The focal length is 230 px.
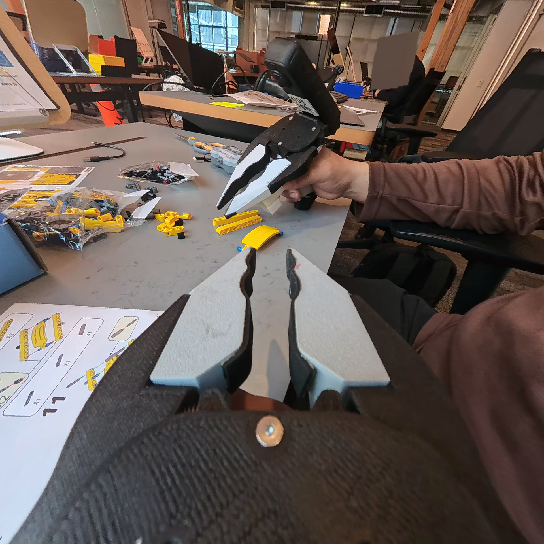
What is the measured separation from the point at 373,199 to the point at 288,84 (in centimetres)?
19.1

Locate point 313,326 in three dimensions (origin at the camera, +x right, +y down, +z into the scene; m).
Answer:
(0.014, 0.019, 0.080)

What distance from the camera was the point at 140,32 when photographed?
4.572 metres

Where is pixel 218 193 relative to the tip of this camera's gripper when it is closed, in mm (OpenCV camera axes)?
(-92, -121, 245)

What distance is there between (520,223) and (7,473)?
0.524 metres

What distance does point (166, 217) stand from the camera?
0.313 metres

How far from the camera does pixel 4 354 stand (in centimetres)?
15.7

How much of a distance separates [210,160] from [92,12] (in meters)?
8.013

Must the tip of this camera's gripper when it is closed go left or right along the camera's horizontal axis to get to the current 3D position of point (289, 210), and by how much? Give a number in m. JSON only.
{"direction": "right", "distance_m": 0.029}

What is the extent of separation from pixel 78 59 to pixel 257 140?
2.144 metres

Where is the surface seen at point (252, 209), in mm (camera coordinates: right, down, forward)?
(-31, -101, 368)

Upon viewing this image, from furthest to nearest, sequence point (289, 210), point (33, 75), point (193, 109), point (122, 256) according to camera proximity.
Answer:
point (193, 109) → point (33, 75) → point (289, 210) → point (122, 256)

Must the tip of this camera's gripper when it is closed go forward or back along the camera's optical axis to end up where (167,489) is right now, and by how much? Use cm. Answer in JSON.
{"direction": "back", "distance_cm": 11.0}

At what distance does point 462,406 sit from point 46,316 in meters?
0.335

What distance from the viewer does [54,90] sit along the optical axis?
44.8cm

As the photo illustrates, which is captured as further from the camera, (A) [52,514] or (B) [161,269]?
(B) [161,269]

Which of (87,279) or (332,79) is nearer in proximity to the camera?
(87,279)

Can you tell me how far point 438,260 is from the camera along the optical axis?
72.5 cm

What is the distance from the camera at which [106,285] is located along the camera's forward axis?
0.216 m

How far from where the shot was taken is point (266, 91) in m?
0.848

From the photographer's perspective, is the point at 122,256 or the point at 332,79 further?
the point at 332,79

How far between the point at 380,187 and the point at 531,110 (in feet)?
3.378

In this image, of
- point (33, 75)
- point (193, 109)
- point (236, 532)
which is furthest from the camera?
point (193, 109)

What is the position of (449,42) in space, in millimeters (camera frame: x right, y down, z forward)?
(1943, -2518, 2503)

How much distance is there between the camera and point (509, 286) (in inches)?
53.90

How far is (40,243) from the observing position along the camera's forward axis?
0.827 feet

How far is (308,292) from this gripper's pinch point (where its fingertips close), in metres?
0.063
